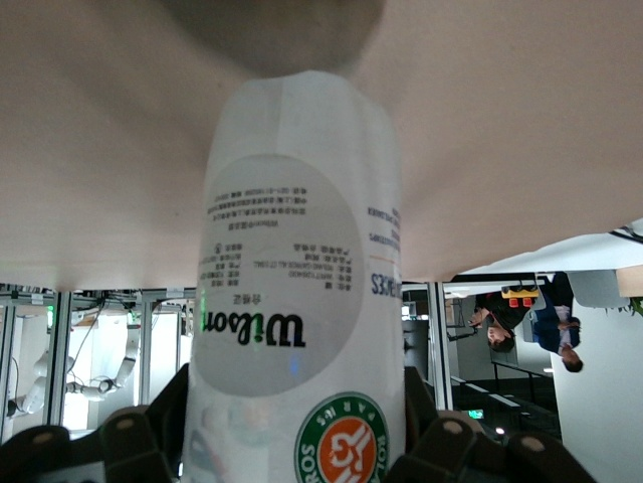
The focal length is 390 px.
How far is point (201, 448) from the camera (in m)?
0.114
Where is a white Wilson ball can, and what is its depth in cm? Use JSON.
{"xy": [295, 399], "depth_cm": 10.9}
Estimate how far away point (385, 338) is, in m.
0.124
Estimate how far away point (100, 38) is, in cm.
14.2
